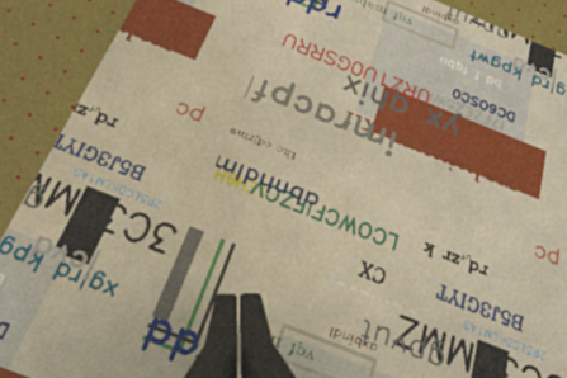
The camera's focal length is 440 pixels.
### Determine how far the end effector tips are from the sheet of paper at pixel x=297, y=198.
5.2 cm

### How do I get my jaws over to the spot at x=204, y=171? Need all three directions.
1.1 cm left, then 2.8 cm up, then 4.6 cm forward

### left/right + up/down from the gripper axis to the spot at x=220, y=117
0.6 cm left, then 4.3 cm up

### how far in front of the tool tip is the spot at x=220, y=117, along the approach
6.1 cm

